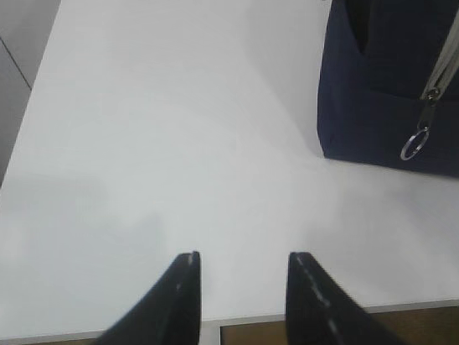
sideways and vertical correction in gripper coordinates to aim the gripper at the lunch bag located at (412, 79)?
13.2 centimetres right and 2.6 centimetres up
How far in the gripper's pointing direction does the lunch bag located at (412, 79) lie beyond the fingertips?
22.4 centimetres
